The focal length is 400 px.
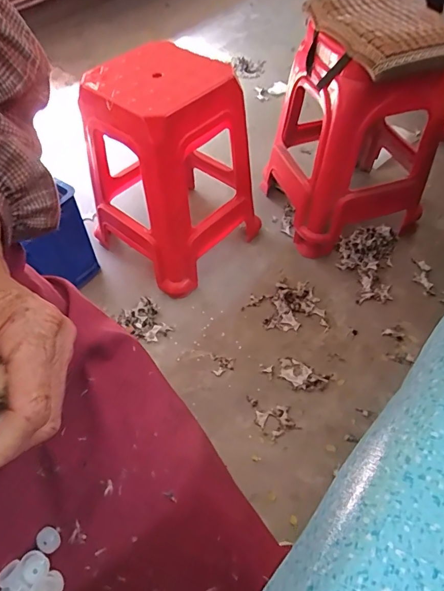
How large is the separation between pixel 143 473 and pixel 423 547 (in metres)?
0.187

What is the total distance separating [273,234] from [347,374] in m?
0.511

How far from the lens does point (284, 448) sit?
2.941 feet

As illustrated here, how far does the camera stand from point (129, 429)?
0.285 m

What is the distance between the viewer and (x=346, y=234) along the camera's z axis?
1.249 metres

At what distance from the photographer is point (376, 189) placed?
1.111 metres

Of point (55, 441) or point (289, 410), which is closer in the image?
point (55, 441)

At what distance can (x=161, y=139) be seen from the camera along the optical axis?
0.867 metres

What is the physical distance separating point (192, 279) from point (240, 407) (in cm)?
37.9

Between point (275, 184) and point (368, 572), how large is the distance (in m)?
1.319

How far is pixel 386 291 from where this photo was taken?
114.7cm

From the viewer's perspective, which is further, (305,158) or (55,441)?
(305,158)

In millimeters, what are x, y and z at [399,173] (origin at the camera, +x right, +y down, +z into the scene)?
(620, -426, 1455)

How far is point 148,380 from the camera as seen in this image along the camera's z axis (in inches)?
13.10

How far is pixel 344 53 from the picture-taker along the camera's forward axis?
93.1cm

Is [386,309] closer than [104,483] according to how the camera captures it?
No

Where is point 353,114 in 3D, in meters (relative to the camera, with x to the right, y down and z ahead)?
(0.339, -0.469, 1.078)

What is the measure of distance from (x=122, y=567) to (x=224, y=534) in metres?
0.069

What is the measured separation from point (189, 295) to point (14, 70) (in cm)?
88.4

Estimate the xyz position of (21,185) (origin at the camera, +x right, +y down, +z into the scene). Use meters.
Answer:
(-0.136, -0.074, 0.270)

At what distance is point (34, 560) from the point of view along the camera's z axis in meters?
0.261

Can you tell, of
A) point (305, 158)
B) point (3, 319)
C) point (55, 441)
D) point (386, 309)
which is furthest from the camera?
point (305, 158)

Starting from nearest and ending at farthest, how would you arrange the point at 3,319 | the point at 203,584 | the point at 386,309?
the point at 3,319, the point at 203,584, the point at 386,309
